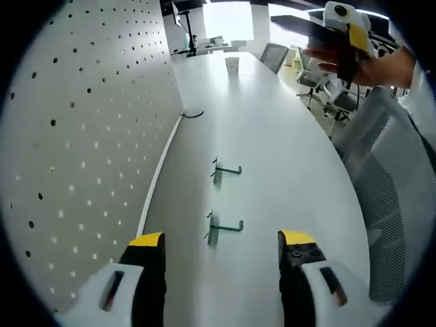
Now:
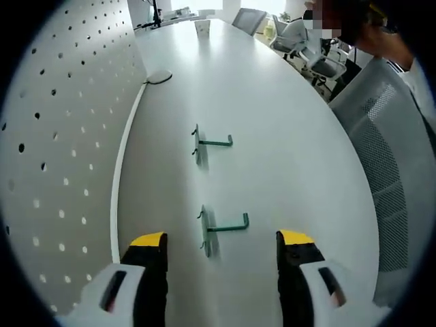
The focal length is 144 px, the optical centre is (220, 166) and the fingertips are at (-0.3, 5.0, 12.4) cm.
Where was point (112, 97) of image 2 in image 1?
[146, 121]
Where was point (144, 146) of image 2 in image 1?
[176, 166]
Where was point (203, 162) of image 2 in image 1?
[218, 183]
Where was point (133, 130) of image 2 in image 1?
[168, 155]
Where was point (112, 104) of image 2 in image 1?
[145, 128]
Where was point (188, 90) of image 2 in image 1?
[215, 125]
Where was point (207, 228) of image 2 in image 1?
[211, 225]
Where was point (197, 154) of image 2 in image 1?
[214, 177]
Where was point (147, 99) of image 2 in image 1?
[182, 131]
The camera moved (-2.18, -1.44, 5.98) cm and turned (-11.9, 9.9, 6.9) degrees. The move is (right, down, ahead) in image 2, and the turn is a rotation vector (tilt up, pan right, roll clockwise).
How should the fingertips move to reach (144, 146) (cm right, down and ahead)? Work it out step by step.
Match in image 1: (176, 166)
Lens distortion: too large to triangulate
Depth by eye ≈ 16.4 cm
Right of the camera ≈ -9.7 cm
Down from the camera ≈ -2.6 cm
From the fingertips = (right, down, depth) - fingertips = (-9.7, -2.6, 16.4) - (-0.3, 5.0, 12.4) = (-9.4, -7.6, 4.0) cm
Between the fingers? no
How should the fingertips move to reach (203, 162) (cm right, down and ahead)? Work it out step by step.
Match in image 1: (218, 183)
Lens distortion: small
Corrected for the turn = (218, 183) rotated by (11.9, -9.9, -6.9) degrees = (193, 155)
Disparity in x = 193 - 203 = -10 px
Pixels from centre = 193 - 220 = -27 px
Depth = (focal length * move right - pixels from centre * move ahead) / disparity = (144 * (-2.18) - (-27) * 5.98) / (-10) = (-313.92 - (-161.46)) / (-10) = -152.46 / (-10) = 15.2 cm
Right of the camera = (x - centre x) * depth / focal length = (203 - 220) * 15.2 / 144 = -1.8 cm
Down from the camera = (y - centre y) * depth / focal length = (162 - 166) * 15.2 / 144 = -0.4 cm
From the fingertips = (right, down, depth) - fingertips = (-1.8, -0.4, 15.2) - (-0.3, 5.0, 12.4) = (-1.5, -5.4, 2.8) cm
Between the fingers? no
